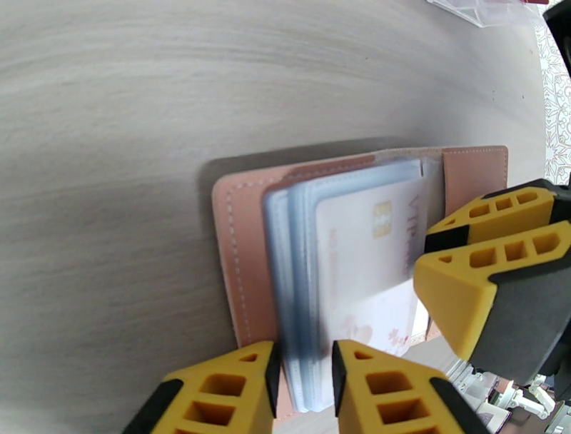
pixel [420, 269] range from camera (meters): 0.100
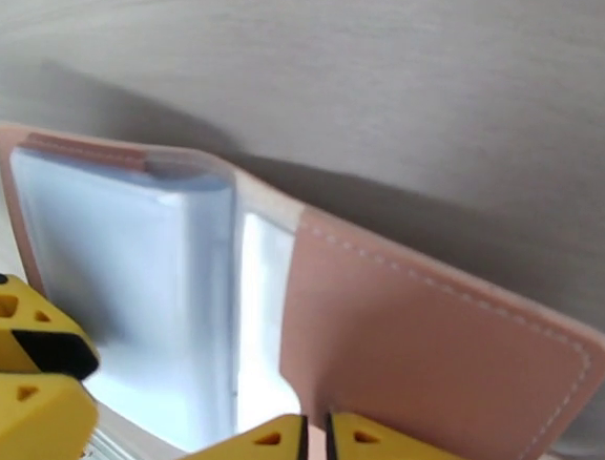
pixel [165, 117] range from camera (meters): 0.095
